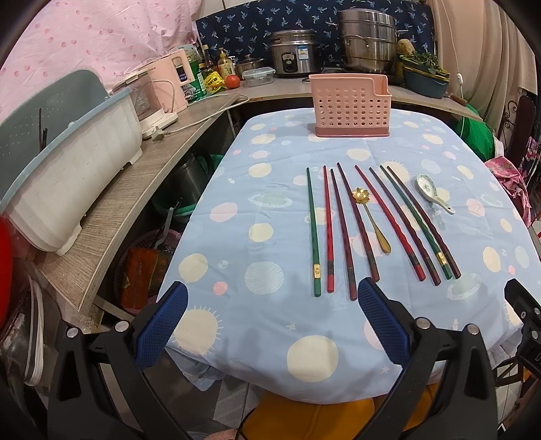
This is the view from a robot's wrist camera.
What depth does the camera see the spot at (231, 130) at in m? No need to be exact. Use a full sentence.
From where the picture was taken, the spot at (231, 130) is about 0.77 meters away.

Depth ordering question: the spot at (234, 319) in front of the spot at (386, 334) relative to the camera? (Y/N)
N

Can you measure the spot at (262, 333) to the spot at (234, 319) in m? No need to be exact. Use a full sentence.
The Euclidean distance from the spot at (262, 333) to the spot at (234, 319) measures 0.04 meters.

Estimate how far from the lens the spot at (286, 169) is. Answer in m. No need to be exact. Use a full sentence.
Measured from the camera, the spot at (286, 169) is 0.39 meters away.

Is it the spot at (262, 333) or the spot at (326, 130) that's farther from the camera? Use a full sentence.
Of the spot at (262, 333) and the spot at (326, 130), the one sitting further away is the spot at (326, 130).

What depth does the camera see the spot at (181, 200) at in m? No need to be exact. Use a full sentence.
The depth of the spot at (181, 200) is 0.60 meters.

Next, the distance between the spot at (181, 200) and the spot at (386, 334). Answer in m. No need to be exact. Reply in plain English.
Straight-line distance, the spot at (181, 200) to the spot at (386, 334): 0.64 meters.

